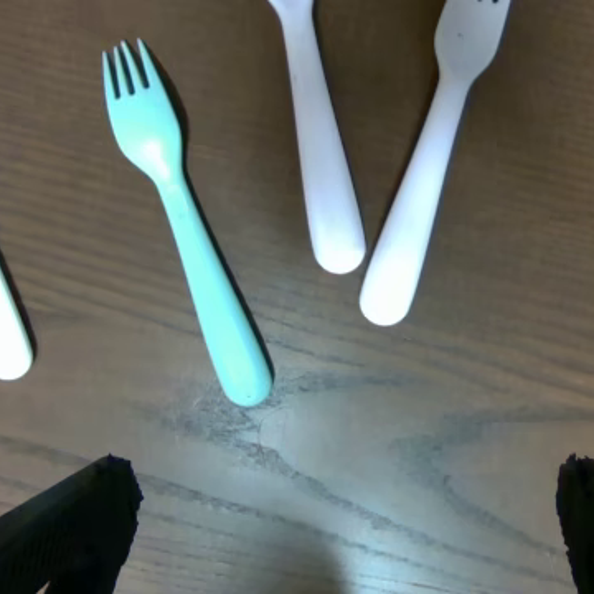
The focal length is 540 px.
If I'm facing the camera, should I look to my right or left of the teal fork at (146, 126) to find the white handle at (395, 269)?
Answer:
Left.
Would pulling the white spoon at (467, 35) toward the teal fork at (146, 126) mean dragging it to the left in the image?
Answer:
Yes.
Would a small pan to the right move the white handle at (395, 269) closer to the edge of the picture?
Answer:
No.
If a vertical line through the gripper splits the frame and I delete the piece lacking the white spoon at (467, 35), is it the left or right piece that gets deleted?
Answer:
Left.
